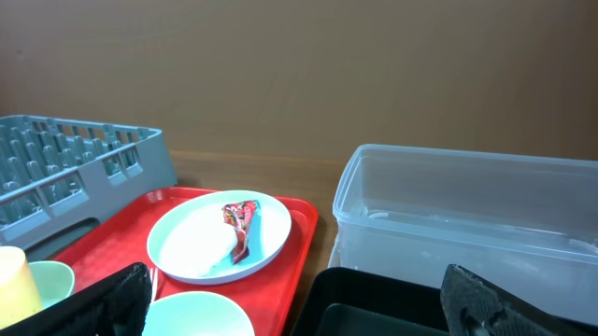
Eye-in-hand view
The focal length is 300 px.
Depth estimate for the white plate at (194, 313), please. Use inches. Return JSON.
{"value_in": 10.4}
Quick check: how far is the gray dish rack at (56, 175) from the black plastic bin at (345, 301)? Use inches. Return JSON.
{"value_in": 15.1}
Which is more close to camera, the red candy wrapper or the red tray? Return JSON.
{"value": "red tray"}
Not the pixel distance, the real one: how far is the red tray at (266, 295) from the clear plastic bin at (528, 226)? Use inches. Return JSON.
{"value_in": 13.5}
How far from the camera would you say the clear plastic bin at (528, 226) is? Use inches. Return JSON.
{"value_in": 15.3}
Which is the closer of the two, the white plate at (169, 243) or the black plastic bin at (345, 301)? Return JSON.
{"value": "black plastic bin"}
